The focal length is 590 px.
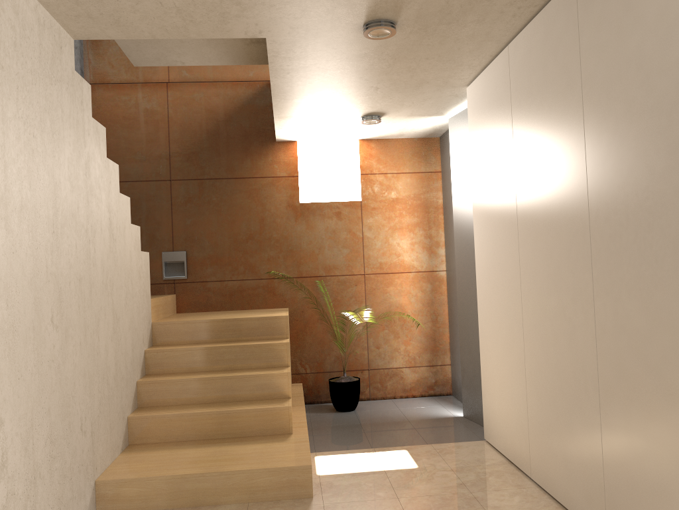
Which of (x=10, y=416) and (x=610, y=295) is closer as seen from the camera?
(x=10, y=416)

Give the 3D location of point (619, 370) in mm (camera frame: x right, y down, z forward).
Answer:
(1130, 464, 2372)

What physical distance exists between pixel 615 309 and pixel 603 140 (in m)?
0.69

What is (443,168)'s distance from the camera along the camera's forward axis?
5.68 metres

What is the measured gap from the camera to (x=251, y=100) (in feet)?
18.5

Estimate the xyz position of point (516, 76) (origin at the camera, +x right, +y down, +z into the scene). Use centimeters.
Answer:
(99, -100, 329)

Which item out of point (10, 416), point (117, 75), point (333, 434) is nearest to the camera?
point (10, 416)

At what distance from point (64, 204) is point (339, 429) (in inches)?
109

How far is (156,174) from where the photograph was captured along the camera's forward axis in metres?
5.55

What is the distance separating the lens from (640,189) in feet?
7.14

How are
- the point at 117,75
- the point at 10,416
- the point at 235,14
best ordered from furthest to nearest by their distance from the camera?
the point at 117,75
the point at 235,14
the point at 10,416

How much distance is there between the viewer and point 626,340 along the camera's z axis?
7.60ft

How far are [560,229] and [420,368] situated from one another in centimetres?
314

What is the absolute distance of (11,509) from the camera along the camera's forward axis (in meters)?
2.20

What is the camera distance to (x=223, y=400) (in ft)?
13.4

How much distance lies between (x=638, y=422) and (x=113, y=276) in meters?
2.91

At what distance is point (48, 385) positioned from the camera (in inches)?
102

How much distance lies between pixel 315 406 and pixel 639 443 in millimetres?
3623

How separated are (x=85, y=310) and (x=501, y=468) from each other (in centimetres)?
255

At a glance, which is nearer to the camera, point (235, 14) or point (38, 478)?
point (38, 478)

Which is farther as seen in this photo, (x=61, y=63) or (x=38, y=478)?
(x=61, y=63)

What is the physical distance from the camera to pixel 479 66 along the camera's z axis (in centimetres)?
378

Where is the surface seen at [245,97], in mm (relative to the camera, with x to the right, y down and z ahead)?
(-901, -1505, 5644)
